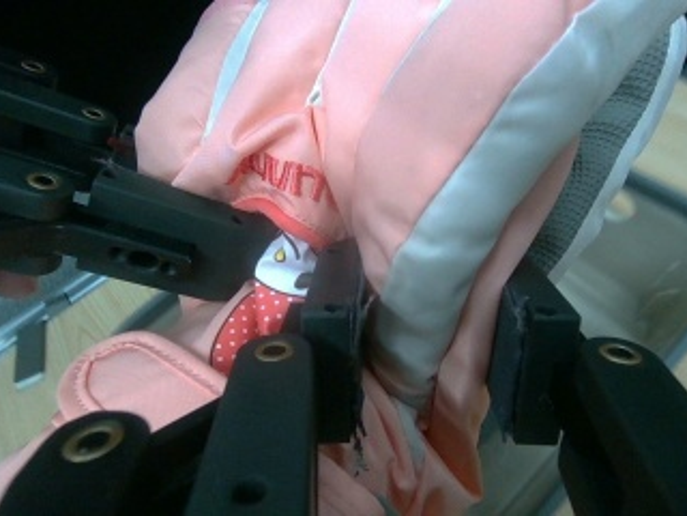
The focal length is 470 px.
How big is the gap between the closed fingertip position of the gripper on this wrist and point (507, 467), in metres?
0.18

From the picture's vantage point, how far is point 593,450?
0.210 feet

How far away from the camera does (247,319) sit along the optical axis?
0.09m

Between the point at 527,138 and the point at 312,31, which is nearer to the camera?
the point at 527,138

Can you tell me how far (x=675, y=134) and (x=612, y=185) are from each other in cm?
29.8

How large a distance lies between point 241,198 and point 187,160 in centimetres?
1.3

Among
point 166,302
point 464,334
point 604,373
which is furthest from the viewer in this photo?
point 166,302

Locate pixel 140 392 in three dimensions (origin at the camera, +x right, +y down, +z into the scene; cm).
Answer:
(-3.6, 2.4, 8.4)

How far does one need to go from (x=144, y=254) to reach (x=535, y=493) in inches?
9.16

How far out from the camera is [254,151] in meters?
0.10

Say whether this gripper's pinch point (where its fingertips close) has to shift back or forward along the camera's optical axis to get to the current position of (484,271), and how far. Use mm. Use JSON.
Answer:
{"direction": "back", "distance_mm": 28}

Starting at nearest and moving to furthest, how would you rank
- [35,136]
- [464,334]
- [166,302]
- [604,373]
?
1. [604,373]
2. [464,334]
3. [35,136]
4. [166,302]

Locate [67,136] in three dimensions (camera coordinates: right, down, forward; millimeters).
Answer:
(-69, -30, 120)

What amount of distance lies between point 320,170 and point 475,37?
0.04 m

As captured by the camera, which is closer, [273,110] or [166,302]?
[273,110]

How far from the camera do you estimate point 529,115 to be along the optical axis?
0.07 metres

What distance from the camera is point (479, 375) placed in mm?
87

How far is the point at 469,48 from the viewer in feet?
0.23

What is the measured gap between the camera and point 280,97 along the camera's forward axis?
0.311 ft

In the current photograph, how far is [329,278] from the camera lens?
8.3cm

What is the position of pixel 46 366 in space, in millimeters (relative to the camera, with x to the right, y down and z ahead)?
(-212, 78, 344)

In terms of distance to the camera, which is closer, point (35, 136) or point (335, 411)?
point (335, 411)

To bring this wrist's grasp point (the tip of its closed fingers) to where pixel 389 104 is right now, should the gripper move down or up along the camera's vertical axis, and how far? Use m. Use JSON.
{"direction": "up", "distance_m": 0.035}

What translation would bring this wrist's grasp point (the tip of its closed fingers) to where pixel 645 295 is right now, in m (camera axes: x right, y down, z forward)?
(0.160, 0.013, 0.149)

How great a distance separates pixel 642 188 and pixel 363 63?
19.6 cm

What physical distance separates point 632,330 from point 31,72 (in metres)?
0.30

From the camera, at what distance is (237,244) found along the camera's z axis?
0.303 feet
